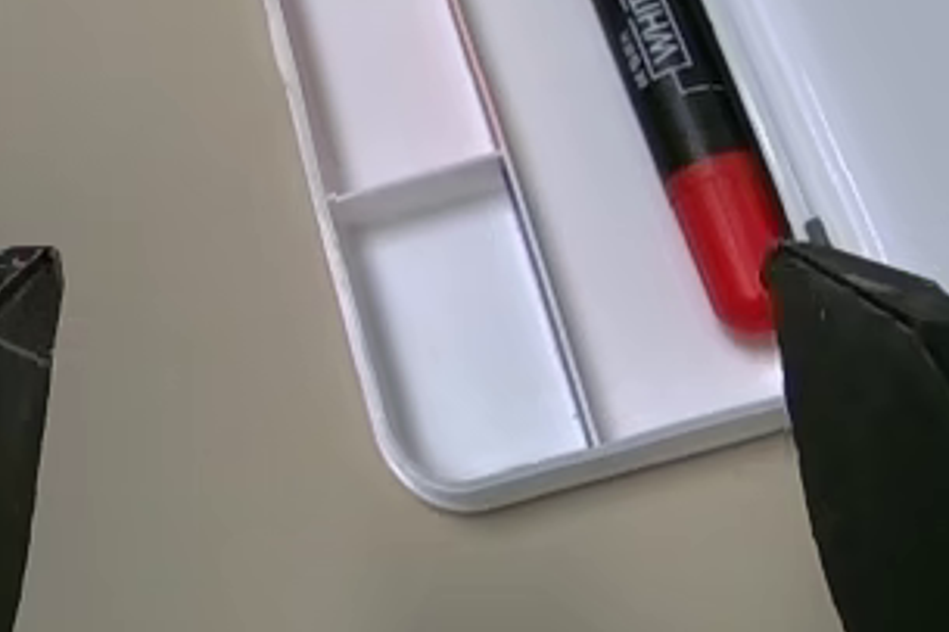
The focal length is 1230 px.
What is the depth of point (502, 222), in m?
0.247
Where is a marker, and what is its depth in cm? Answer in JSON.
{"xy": [651, 79], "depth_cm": 23.7}
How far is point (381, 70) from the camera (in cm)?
26.4
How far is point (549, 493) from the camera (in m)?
0.230
